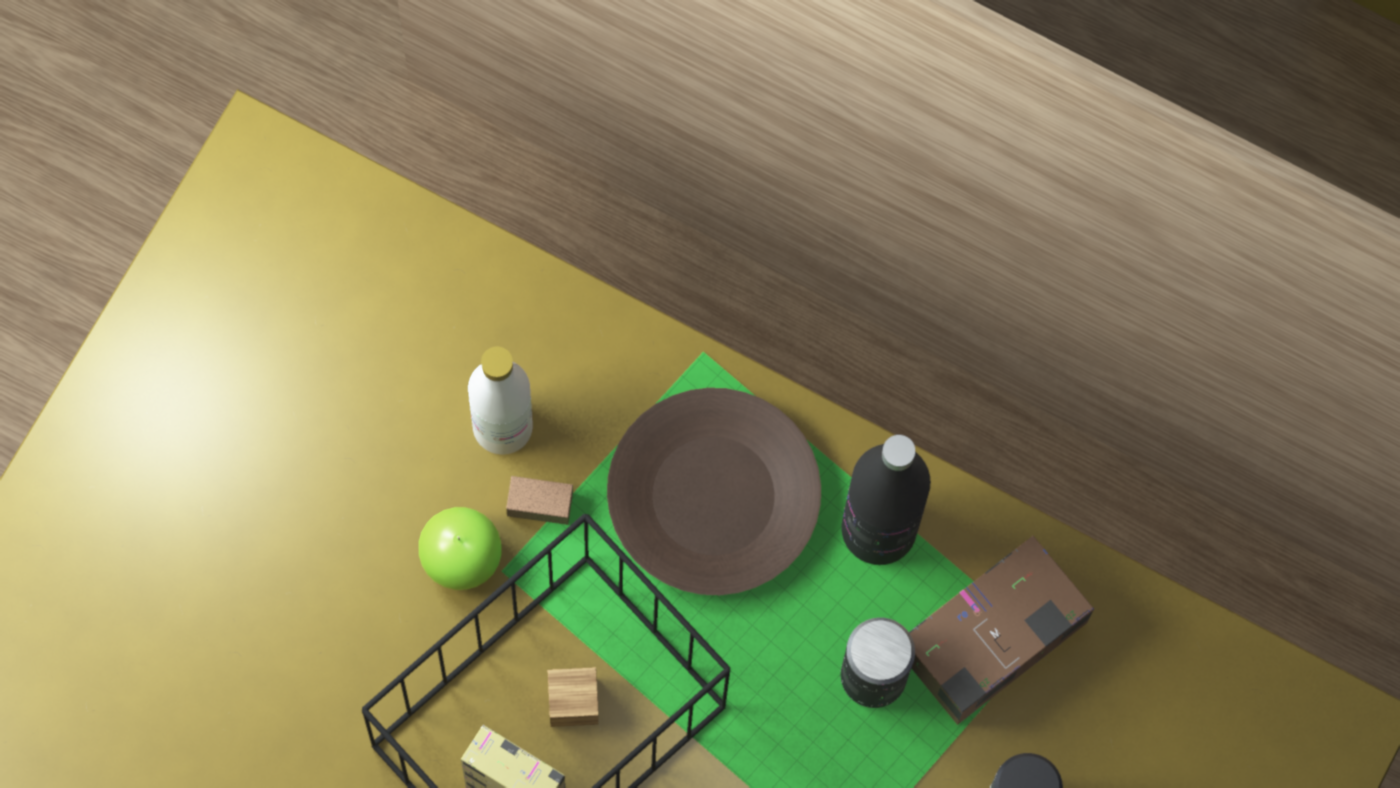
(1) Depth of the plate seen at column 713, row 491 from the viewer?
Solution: 426cm.
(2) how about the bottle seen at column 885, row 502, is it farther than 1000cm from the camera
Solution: No.
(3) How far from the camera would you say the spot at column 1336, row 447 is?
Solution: 463cm.
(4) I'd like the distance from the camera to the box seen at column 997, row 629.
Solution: 416cm.
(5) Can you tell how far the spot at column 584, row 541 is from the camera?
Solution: 416cm.
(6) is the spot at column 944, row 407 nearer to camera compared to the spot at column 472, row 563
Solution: No.
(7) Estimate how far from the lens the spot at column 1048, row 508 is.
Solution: 502cm.
